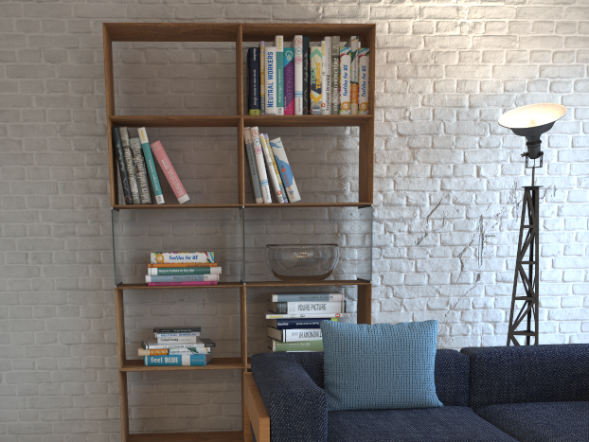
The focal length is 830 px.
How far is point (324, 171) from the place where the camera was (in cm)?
472

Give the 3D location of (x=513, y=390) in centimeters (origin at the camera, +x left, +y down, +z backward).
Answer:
(-101, 77, -377)

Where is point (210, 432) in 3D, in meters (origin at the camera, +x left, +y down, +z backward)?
(0.47, 1.18, -4.54)

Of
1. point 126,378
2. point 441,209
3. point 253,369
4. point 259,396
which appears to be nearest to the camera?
point 259,396

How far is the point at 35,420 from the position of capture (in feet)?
14.8

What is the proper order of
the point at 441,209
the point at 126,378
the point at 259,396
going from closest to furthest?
the point at 259,396, the point at 126,378, the point at 441,209

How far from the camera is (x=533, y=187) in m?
4.47

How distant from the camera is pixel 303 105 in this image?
14.4 feet

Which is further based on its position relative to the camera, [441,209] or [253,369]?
[441,209]

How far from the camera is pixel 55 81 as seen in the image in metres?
4.57

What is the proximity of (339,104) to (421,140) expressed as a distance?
24.8 inches

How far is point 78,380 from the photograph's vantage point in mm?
4541

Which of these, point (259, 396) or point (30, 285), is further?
point (30, 285)

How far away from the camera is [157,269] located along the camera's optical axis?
424 cm

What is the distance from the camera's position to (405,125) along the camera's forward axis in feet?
15.7

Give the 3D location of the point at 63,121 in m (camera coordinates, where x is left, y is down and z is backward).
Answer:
(1.23, -0.52, -4.57)

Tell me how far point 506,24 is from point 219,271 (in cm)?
206

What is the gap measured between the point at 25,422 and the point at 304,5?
2.74 m

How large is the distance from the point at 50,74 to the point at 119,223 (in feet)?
2.77

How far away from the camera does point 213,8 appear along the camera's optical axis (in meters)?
4.67

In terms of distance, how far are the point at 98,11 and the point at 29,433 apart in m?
2.30

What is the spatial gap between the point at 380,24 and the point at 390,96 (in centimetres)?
37
